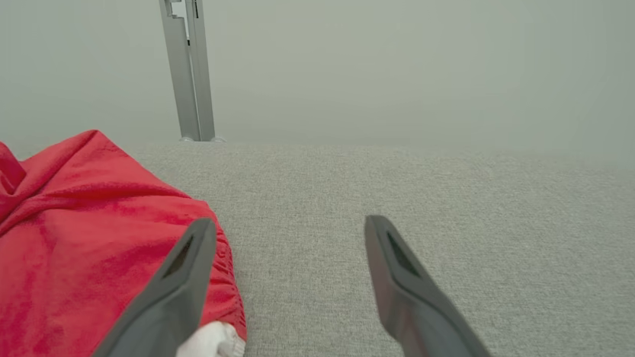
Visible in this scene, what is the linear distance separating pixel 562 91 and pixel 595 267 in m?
0.552

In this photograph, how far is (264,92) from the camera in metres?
0.724

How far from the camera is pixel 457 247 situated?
29.0cm

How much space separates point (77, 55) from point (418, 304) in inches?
32.11

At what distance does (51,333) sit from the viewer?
0.175 metres

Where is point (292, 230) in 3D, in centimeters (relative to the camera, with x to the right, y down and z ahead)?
(-1.9, 4.1, 29.1)

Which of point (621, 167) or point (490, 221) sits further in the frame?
point (621, 167)

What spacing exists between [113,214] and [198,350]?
13.2 centimetres

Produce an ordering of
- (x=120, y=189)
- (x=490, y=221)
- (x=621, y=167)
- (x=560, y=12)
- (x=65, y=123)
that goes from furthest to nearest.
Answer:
1. (x=65, y=123)
2. (x=560, y=12)
3. (x=621, y=167)
4. (x=490, y=221)
5. (x=120, y=189)

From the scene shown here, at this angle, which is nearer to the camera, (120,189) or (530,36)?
(120,189)

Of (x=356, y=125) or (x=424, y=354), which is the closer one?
(x=424, y=354)

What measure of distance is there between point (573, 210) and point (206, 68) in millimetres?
605

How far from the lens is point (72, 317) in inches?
7.10

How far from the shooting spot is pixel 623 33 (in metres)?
0.682

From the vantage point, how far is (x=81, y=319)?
18.1cm

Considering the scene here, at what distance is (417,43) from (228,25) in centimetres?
33.3

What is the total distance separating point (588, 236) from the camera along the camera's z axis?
1.040ft

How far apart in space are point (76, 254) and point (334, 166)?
0.263m

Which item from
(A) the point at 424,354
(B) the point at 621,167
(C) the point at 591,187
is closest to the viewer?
(A) the point at 424,354

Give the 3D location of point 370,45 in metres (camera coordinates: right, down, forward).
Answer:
(0.091, -0.233, 0.686)

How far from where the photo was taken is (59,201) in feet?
0.768

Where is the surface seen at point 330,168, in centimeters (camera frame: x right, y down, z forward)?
(1.3, -1.0, 39.4)

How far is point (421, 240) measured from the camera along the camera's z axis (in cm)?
29.3
